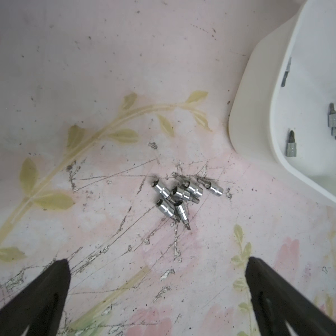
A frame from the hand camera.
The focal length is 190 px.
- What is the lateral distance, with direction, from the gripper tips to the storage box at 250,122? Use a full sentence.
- The lateral offset of the storage box at 250,122 from the gripper fingertips is 3.4 inches to the right.
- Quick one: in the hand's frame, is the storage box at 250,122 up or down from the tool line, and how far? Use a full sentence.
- In the wrist view, the vertical jog that puts the tool tip in line with the storage box at 250,122 is 1.6 inches up.
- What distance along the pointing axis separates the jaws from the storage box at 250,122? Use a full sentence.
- The approach depth from the fingertips to the storage box at 250,122 is about 4.5 inches.
